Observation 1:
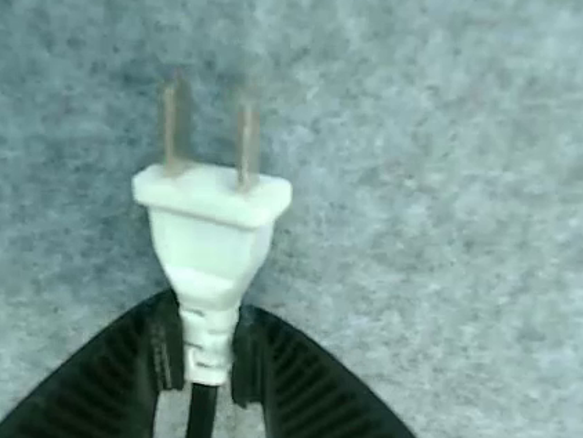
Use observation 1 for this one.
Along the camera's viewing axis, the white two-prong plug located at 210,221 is 100 mm out.
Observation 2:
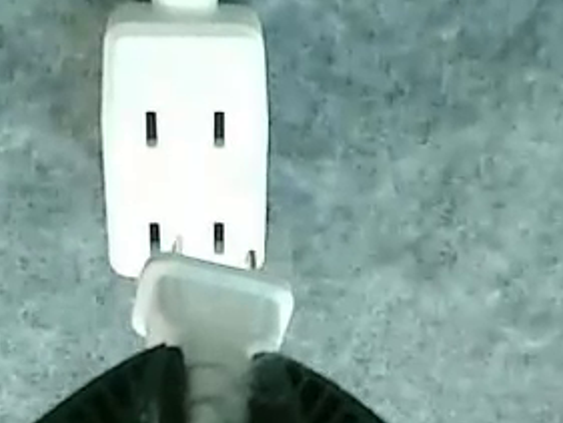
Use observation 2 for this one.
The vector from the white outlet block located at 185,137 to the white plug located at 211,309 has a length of 37 mm.
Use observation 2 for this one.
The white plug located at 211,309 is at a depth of 134 mm.
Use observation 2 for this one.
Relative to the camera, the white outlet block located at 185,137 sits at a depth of 158 mm.
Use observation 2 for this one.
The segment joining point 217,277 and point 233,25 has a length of 45 mm.
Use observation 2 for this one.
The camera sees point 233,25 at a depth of 153 mm.
